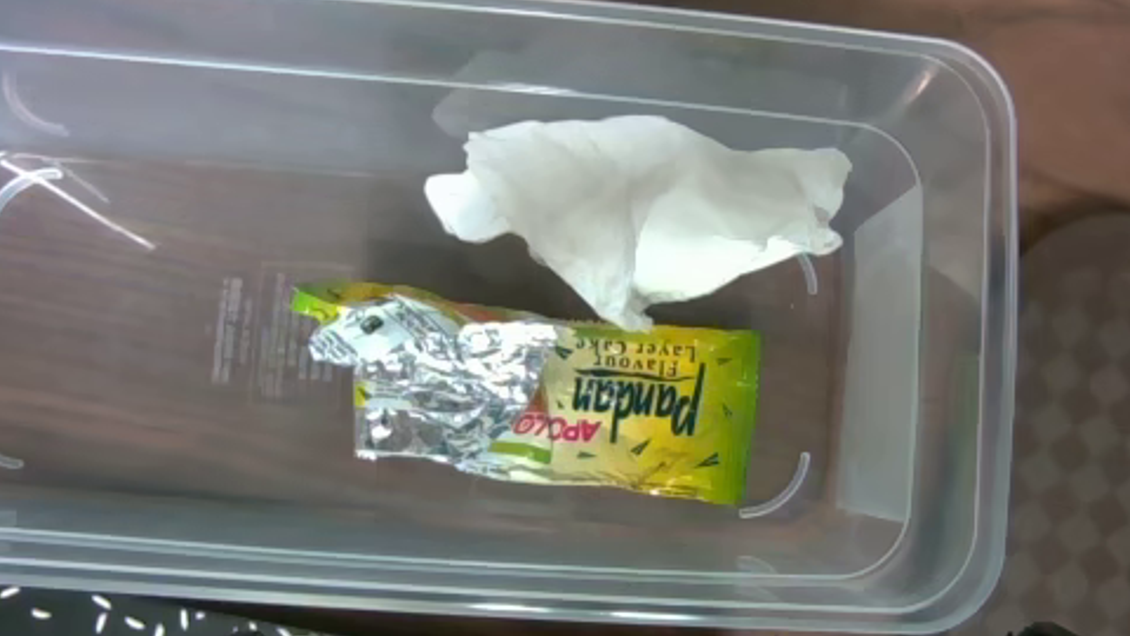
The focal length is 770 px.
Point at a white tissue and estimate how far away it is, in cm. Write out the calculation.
Pixel: (650, 210)
Edge pixels: (426, 184), (816, 254)
Size in pixels = sqrt((816 - 426)**2 + (254 - 184)**2) = 396 px
Physical size ~ 11.2 cm
Distance = focal length * physical size / size in pixels = 770 * 11.2 / 396 = 21.8 cm
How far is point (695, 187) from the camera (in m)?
0.204
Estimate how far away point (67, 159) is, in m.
0.258
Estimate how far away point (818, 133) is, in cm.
20.3
